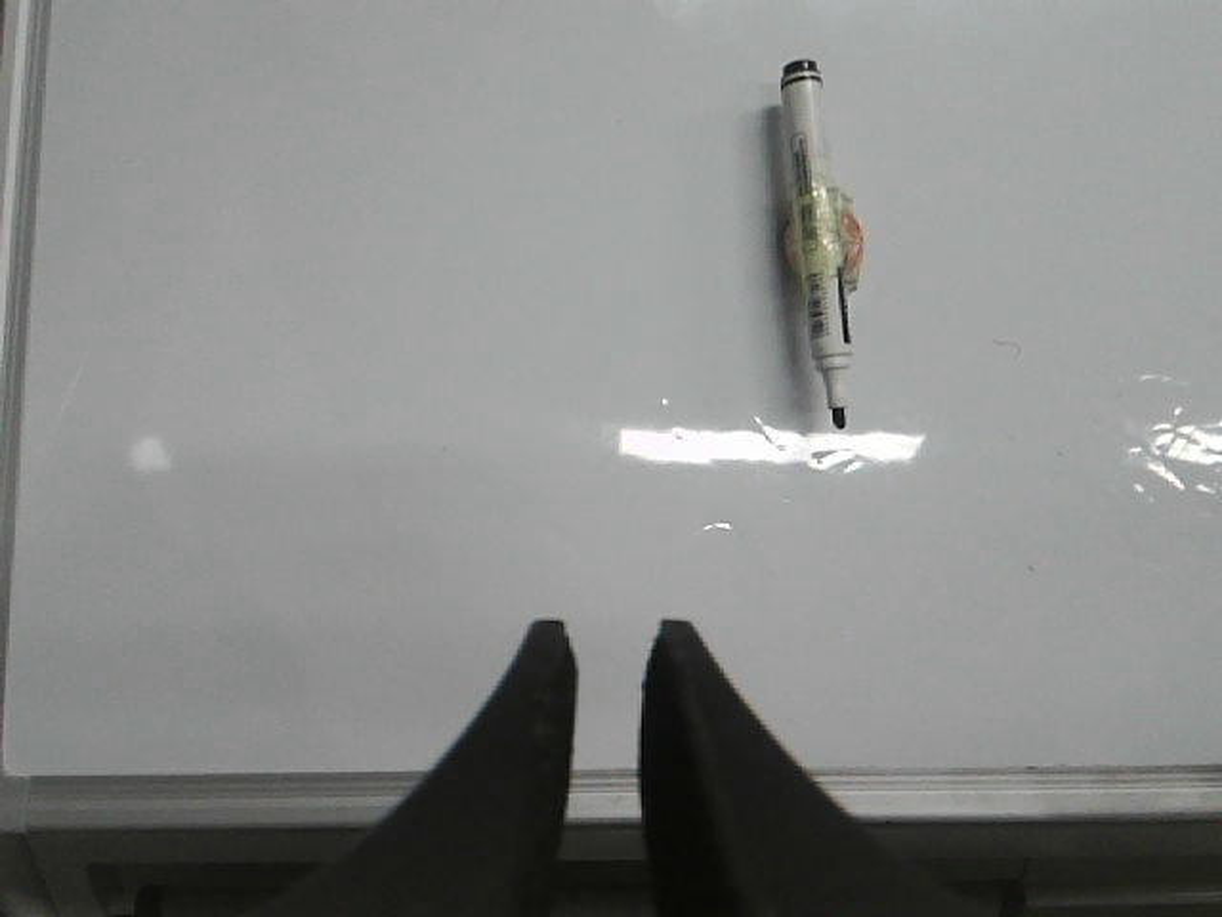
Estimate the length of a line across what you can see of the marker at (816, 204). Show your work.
True span ≈ 13.4 cm
Endpoints: (802, 59), (839, 428)
Span in the image = √((839 − 802)² + (428 − 59)²) = 371 px
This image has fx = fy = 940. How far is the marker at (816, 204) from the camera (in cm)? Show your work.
Depth = focal length × true span ÷ span in the image = 940 × 13.4 ÷ 371 = 34.0 cm
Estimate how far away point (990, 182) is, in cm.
37.0
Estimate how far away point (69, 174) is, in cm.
35.5
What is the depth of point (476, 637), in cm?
34.8
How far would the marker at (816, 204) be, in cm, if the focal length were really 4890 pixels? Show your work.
Depth = focal length × true span ÷ span in the image = 4890 × 13.4 ÷ 371 = 176.6 cm
